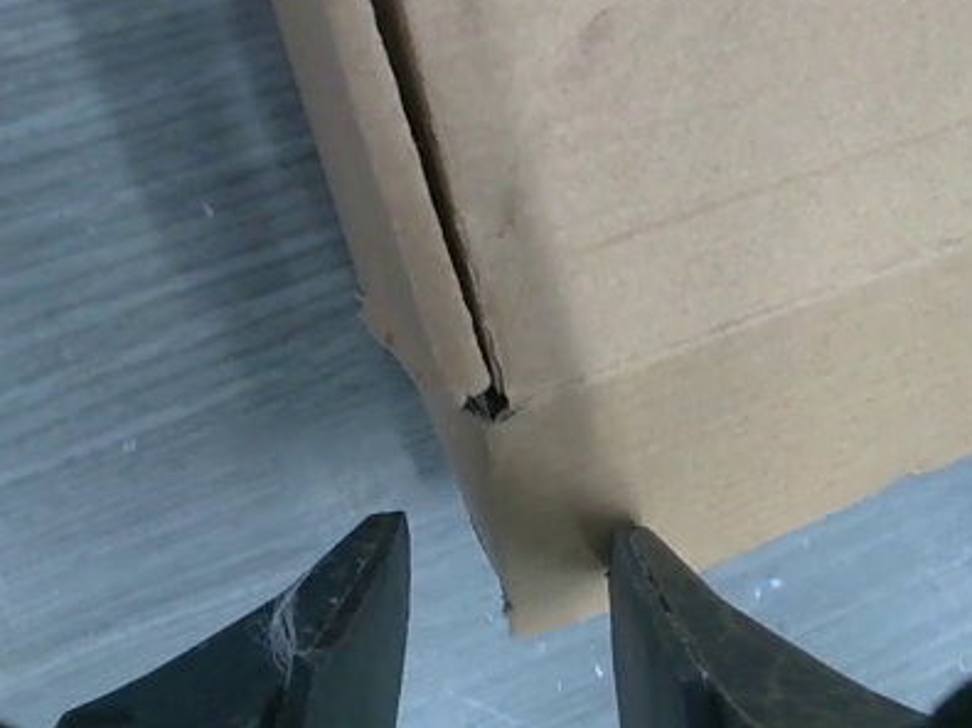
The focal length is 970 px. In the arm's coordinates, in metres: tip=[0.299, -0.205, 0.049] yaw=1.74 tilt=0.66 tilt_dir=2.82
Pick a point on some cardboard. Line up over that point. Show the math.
Cardboard: pixel (776, 168)
Where the gripper would land: (498, 529)
Error right in the image ≈ 0.026 m
Error up in the image ≈ 0.056 m
Image right, in the arm's axes = (cos(yaw), sin(yaw)) = (cos(1.74), sin(1.74)) = (-0.168, 0.986)
Image up, in the arm's axes = (-sin(yaw), cos(yaw)) = (-0.986, -0.168)
Move = error right * image right + error up * image up = 0.026 * (-0.168, 0.986) + 0.056 * (-0.986, -0.168) = (-0.060, 0.016) m
Target = tip + move = (0.299, -0.205) + (-0.060, 0.016) = (0.239, -0.189) m
Distance to move = sqrt((-0.060)^2 + 0.016^2) = 0.062 m
Lined up already (within 0.02 m)? 0.062 >= 0.02, so no
